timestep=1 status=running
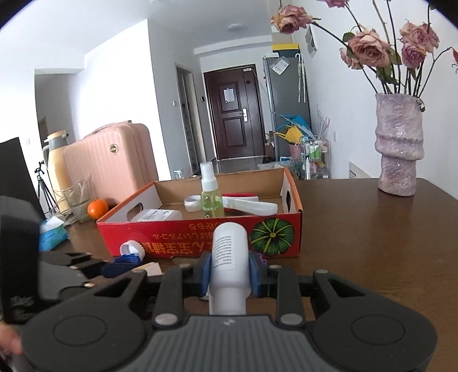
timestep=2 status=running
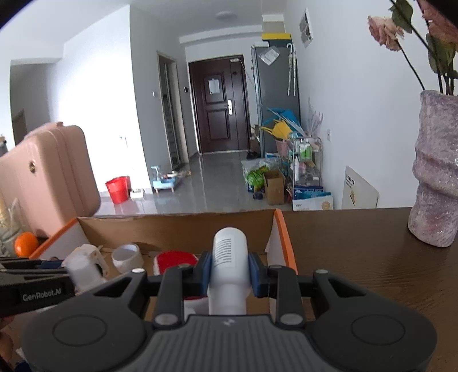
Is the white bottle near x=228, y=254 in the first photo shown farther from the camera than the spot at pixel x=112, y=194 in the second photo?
no
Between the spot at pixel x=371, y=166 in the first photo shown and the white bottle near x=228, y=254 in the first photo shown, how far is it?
119 cm
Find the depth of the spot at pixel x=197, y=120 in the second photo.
442 cm
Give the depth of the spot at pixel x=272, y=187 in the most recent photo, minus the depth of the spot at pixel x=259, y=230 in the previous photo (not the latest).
180 cm
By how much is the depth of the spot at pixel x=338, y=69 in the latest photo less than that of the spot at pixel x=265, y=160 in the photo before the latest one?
309 cm
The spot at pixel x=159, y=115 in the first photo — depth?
264 cm
